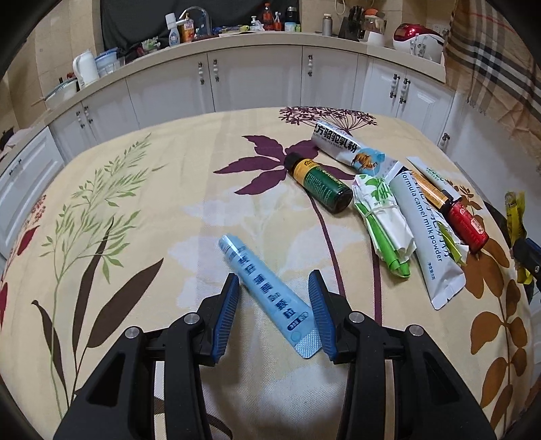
Is the spot at pixel <432, 199> nearer the camera than the spot at pixel <190, 71> is? (yes/no) yes
Is the spot at pixel <291, 94> nearer the camera than the spot at pixel <192, 315> is? (yes/no) no
Is the spot at pixel <338, 55> nearer the camera than the spot at pixel <373, 325> is? (yes/no) no
